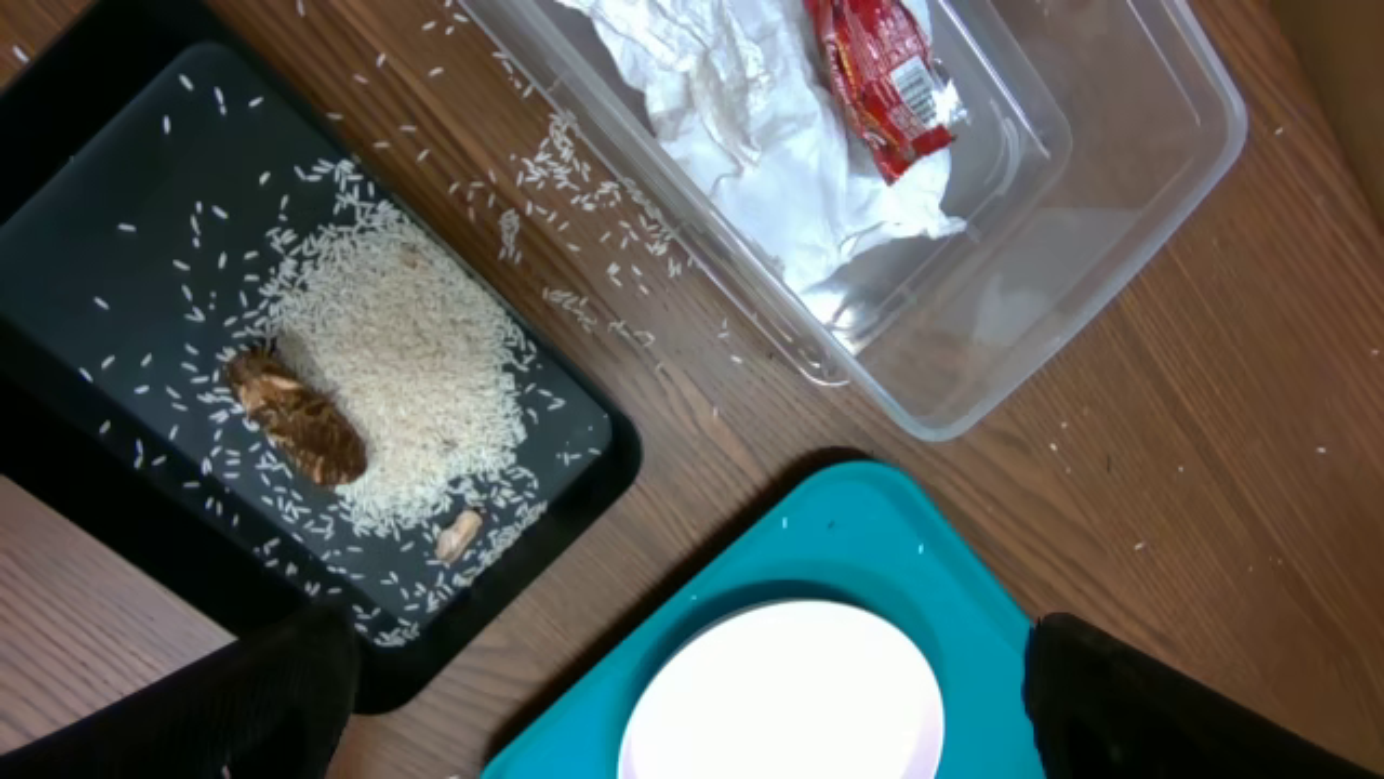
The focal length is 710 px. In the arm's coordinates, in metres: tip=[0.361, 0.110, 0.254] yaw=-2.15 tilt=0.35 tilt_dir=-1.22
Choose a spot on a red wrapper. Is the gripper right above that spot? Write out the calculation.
Red wrapper: at (892, 85)
Going straight down, the gripper lands at: (582, 372)
Error right in the picture ≈ 0.137 m
Error up in the picture ≈ 0.132 m
Picture right, in the arm's axes = (cos(yaw), sin(yaw)) = (cos(-2.15), sin(-2.15)) = (-0.547, -0.837)
Picture up, in the arm's axes = (-sin(yaw), cos(yaw)) = (0.837, -0.547)
Move = error right × picture right + error up × picture up = 0.137 × (-0.547, -0.837) + 0.132 × (0.837, -0.547) = (0.036, -0.187) m
New position = tip + move = (0.361, 0.110) + (0.036, -0.187) = (0.397, -0.077) m
Length of the move = √(0.036² + (-0.187)²) = 0.190 m
Lined up (within 0.02 m)? 0.190 ≥ 0.02, so no
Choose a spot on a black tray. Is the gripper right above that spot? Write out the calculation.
Black tray: at (109, 172)
Going straight down, the gripper lands at: (582, 372)
Error right in the picture ≈ -0.189 m
Error up in the picture ≈ 0.086 m
Picture right, in the arm's axes = (cos(yaw), sin(yaw)) = (cos(-2.15), sin(-2.15)) = (-0.547, -0.837)
Picture up, in the arm's axes = (-sin(yaw), cos(yaw)) = (0.837, -0.547)
Move = error right × picture right + error up × picture up = -0.189 × (-0.547, -0.837) + 0.086 × (0.837, -0.547) = (0.175, 0.111) m
New position = tip + move = (0.361, 0.110) + (0.175, 0.111) = (0.536, 0.221) m
Length of the move = √(0.175² + 0.111²) = 0.207 m
Lined up (within 0.02 m)? 0.207 ≥ 0.02, so no
